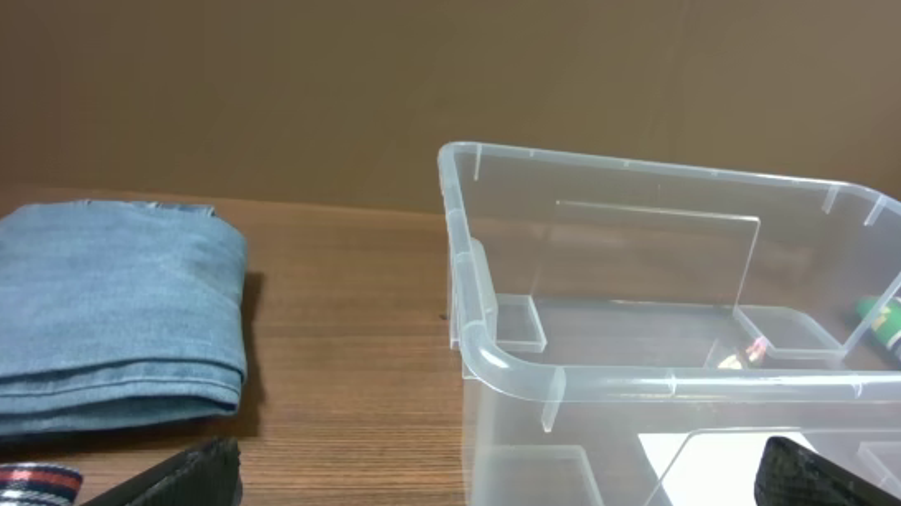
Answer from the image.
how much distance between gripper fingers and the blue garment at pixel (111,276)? Approx. 35.1 cm
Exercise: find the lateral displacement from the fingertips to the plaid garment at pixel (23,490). 19.1 cm to the left
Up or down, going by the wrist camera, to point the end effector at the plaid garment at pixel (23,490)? Down
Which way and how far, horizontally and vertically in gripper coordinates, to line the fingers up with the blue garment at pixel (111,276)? 25.1 cm to the left and 7.7 cm down
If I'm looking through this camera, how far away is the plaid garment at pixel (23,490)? Approx. 21.2 cm
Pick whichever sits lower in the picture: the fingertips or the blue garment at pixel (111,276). The fingertips
